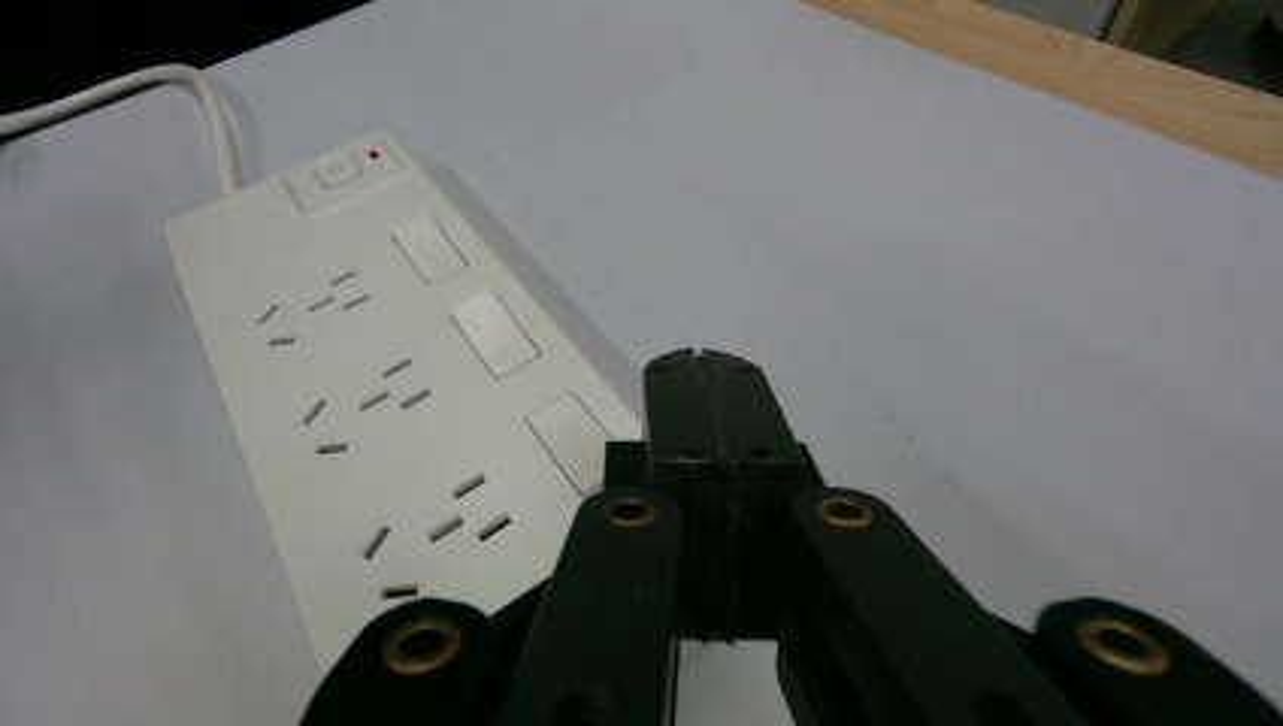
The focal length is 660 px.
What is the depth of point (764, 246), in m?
0.227
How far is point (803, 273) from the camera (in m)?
0.218
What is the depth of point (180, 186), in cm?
27.9
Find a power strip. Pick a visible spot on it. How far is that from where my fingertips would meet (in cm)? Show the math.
Where the fingertips would meet: pixel (692, 401), depth ≈ 11.2 cm
Power strip: pixel (425, 412), depth ≈ 16.5 cm
Ahead = object depth − fingertip depth = 16.5 − 11.2 = 5.3 cm
Right of the fingertips ≈ -6.3 cm
Down from the fingertips ≈ 0.6 cm
Total distance = √(ahead² + right² + down²) = √(5.3² + (-6.3)² + 0.6²) = 8.3 cm
